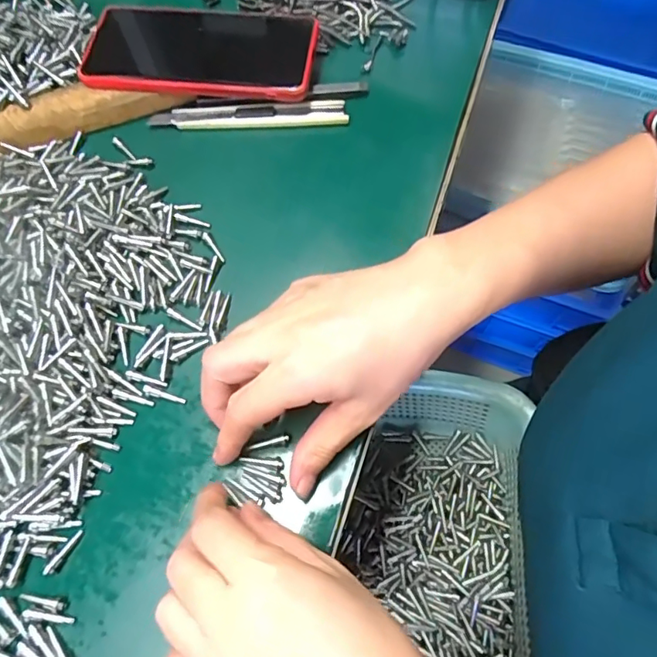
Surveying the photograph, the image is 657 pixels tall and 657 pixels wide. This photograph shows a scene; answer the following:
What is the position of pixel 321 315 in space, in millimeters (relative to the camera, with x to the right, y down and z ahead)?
(-3, -6, 255)

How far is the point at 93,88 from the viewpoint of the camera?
0.381m

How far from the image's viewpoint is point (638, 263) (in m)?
0.314

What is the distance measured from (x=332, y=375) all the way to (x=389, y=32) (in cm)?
30.5

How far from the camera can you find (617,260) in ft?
1.006

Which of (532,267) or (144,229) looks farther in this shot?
(144,229)

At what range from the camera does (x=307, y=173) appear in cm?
37.5

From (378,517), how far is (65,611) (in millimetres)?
236

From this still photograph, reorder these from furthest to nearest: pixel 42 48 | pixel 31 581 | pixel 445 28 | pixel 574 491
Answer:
pixel 445 28
pixel 42 48
pixel 31 581
pixel 574 491

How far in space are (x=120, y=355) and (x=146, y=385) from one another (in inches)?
1.04

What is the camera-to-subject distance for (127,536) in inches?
11.01

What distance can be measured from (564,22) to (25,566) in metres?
1.513

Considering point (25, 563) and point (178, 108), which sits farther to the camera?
point (178, 108)

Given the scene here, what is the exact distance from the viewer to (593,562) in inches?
8.12

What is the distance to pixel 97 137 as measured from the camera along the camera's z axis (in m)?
0.383

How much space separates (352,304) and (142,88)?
0.242 meters

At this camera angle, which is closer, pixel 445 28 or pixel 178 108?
pixel 178 108

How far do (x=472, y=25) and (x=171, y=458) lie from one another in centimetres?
41.5

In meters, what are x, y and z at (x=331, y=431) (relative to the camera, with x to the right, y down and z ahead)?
(0.002, 0.051, 0.268)

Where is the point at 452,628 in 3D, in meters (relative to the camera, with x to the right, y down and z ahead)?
(0.088, 0.214, 0.384)

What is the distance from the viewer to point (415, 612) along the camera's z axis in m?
0.390

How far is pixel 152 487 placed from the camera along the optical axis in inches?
11.45

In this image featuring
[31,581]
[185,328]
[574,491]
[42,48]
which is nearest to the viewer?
[574,491]
